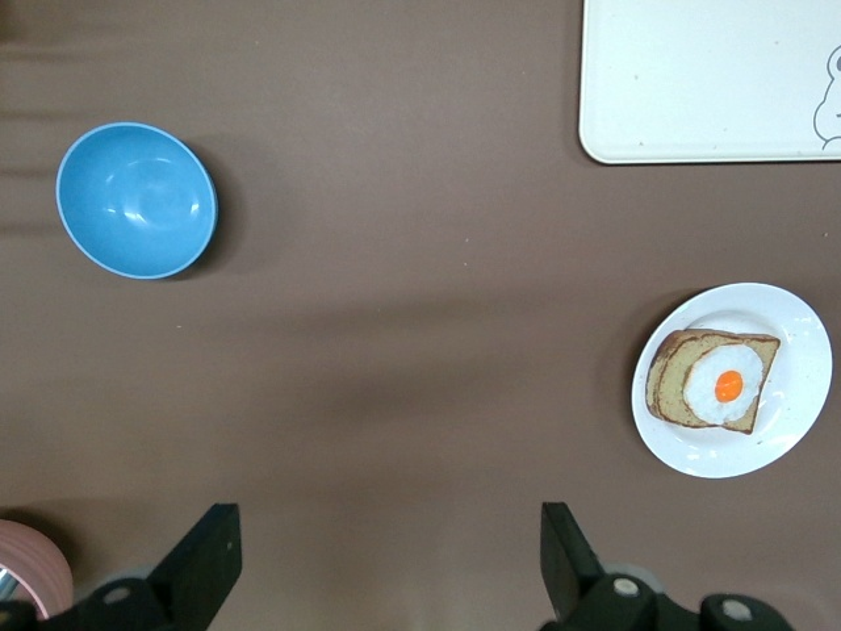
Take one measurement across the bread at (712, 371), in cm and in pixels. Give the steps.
Real span ≈ 10.8 cm
Opposite edges: (707, 426), (716, 329)
Span in pixels = √((716 − 707)² + (426 − 329)²) = 97 px
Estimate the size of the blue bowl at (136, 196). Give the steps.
Real span ≈ 13.0 cm
Opposite edges: (85, 251), (187, 149)
Span in pixels = √((187 − 85)² + (251 − 149)²) = 144 px
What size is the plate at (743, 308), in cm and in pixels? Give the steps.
Real span ≈ 22.5 cm
Opposite edges: (656, 455), (807, 305)
Span in pixels = √((807 − 656)² + (455 − 305)²) = 213 px
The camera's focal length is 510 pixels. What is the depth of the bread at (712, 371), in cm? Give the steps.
Distance from the camera = focal length × real span ÷ span in pixels = 510 × 10.8 ÷ 97 = 56.8 cm
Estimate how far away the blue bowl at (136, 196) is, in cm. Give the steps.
Distance from the camera = focal length × real span ÷ span in pixels = 510 × 13.0 ÷ 144 = 46.0 cm
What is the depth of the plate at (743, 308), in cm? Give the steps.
Distance from the camera = focal length × real span ÷ span in pixels = 510 × 22.5 ÷ 213 = 53.9 cm
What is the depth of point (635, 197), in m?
0.52
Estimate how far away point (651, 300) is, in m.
0.55
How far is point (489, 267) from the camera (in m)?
0.53
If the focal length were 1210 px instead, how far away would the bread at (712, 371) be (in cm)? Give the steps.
Distance from the camera = focal length × real span ÷ span in pixels = 1210 × 10.8 ÷ 97 = 134.7 cm
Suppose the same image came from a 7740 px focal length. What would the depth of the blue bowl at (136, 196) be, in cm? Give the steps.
Distance from the camera = focal length × real span ÷ span in pixels = 7740 × 13.0 ÷ 144 = 698.8 cm
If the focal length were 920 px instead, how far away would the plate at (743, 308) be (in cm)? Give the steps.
Distance from the camera = focal length × real span ÷ span in pixels = 920 × 22.5 ÷ 213 = 97.2 cm
